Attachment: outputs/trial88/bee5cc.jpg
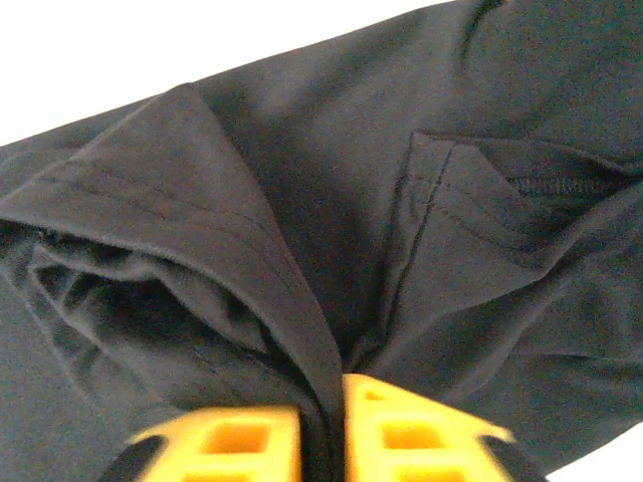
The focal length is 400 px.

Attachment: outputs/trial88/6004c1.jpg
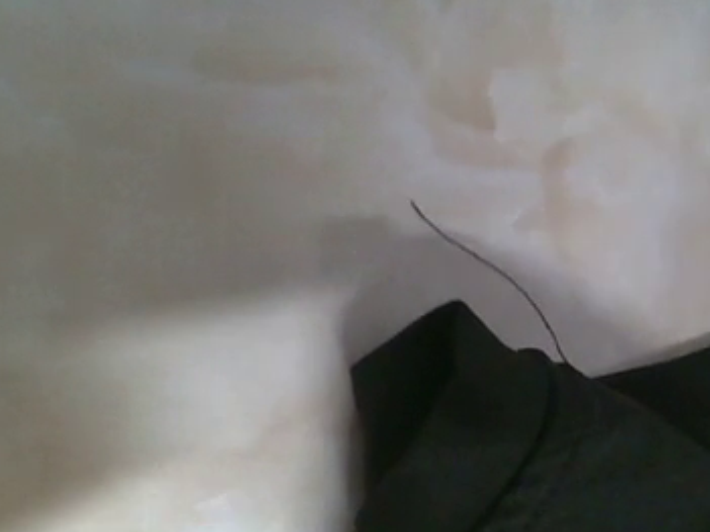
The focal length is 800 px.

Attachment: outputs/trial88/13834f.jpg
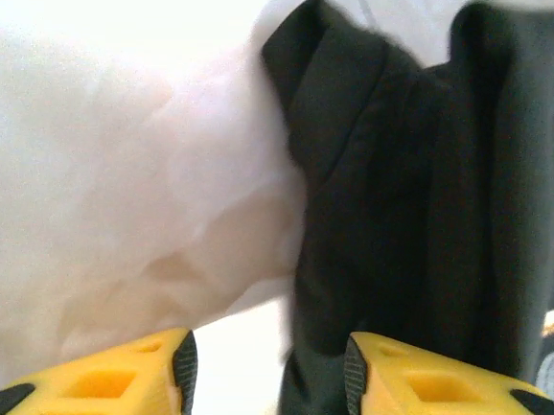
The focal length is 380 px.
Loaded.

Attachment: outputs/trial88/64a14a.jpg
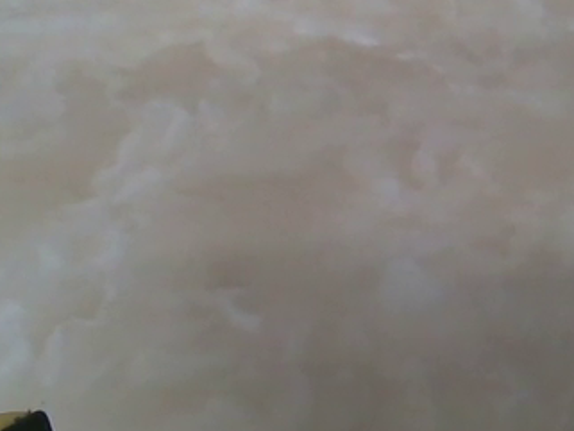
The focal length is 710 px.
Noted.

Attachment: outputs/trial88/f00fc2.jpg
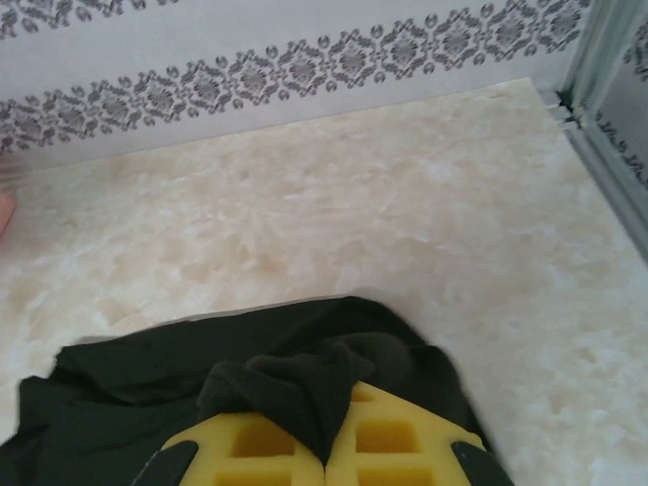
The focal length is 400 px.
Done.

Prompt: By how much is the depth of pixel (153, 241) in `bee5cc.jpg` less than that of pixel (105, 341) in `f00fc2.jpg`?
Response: 30.3 cm.

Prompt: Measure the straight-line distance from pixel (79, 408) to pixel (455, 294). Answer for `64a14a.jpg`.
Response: About 10.7 cm.

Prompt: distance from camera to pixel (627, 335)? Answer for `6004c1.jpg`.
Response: About 15.5 cm.

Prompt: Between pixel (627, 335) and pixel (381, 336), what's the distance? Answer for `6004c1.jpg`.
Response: About 5.8 cm.

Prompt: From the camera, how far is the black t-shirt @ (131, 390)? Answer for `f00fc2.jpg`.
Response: About 32.5 cm.

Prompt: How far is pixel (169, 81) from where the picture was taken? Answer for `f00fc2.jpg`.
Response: About 47.0 cm.

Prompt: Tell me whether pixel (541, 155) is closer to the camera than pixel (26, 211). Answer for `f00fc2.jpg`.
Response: Yes.

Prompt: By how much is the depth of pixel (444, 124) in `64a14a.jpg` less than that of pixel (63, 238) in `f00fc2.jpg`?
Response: 23.4 cm.

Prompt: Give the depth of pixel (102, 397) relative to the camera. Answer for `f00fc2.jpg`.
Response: About 33.3 cm.

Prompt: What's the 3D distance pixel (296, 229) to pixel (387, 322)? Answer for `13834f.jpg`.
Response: About 3.4 cm.

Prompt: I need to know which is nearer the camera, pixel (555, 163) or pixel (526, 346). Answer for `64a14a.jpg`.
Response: Pixel (526, 346).

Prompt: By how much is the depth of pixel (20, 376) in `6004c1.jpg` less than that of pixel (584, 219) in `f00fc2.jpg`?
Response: 27.4 cm.

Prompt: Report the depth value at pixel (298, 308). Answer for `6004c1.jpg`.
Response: About 12.0 cm.

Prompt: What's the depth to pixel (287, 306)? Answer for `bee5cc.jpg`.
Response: About 7.2 cm.

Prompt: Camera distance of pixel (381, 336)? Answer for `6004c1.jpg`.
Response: About 12.8 cm.

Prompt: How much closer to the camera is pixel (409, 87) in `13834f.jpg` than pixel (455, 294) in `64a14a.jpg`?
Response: 11.2 cm.

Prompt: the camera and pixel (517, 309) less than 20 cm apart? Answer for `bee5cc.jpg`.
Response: Yes.

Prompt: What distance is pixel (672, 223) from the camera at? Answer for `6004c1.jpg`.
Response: About 15.8 cm.

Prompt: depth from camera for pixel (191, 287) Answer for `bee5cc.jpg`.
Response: About 7.0 cm.

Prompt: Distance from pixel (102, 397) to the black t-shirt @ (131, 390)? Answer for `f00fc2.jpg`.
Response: About 3.1 cm.

